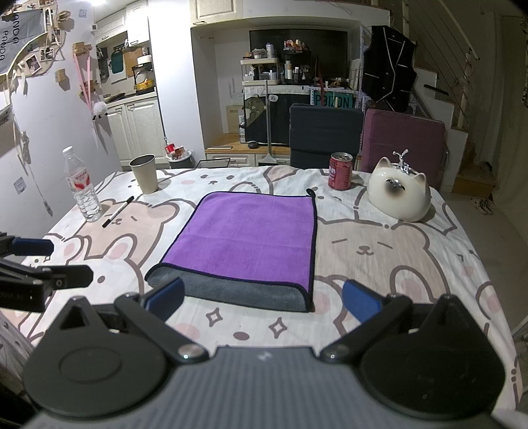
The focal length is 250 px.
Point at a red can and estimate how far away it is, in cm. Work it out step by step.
Location: (340, 175)
Opposite edges: (329, 170), (351, 172)
Apparent size = sqrt((351 - 329)^2 + (172 - 170)^2) = 22 px
Actual size ≈ 5.9 cm
Depth = focal length * actual size / apparent size = 250 * 5.9 / 22 = 67.0 cm
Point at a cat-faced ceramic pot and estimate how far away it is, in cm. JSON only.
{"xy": [398, 192], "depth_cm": 50.4}
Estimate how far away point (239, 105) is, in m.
2.473
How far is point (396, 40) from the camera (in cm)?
130.2
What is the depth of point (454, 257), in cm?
41.7
